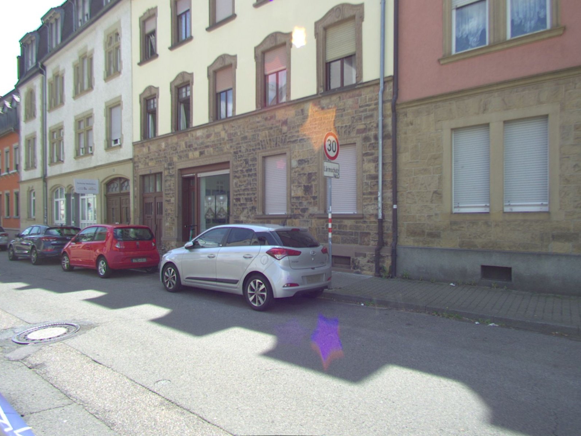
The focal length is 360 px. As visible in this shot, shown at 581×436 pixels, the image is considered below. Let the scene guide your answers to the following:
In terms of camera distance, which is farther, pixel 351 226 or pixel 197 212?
pixel 197 212

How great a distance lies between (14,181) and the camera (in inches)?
1046

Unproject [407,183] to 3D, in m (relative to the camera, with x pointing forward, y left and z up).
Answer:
(8.61, -2.75, 0.78)

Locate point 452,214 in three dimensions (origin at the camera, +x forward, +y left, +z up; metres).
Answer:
(8.06, -3.56, 0.08)

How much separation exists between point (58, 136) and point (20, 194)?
22.4 ft

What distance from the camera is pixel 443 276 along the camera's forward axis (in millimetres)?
8093

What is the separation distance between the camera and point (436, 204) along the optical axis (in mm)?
8233

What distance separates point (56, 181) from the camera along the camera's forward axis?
71.3ft

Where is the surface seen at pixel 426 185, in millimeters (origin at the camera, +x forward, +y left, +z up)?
(8354, -3104, 725)

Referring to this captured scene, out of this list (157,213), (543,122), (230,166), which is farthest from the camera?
(157,213)

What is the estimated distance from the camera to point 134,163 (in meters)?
16.1

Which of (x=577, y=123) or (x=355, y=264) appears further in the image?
(x=355, y=264)

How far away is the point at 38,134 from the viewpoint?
2306 cm

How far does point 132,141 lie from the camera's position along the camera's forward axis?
1609 centimetres

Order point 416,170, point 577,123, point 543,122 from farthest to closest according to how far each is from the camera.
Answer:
1. point 416,170
2. point 543,122
3. point 577,123

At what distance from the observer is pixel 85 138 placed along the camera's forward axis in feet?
63.5

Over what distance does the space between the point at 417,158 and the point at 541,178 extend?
2.43 meters

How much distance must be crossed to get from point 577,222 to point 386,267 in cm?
377

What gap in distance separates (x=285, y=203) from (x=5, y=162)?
28.5 meters

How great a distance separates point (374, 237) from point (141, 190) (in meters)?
11.3

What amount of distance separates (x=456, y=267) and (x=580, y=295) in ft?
6.81

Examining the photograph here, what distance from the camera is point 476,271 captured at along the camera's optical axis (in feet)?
25.2

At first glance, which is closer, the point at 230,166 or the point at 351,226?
the point at 351,226
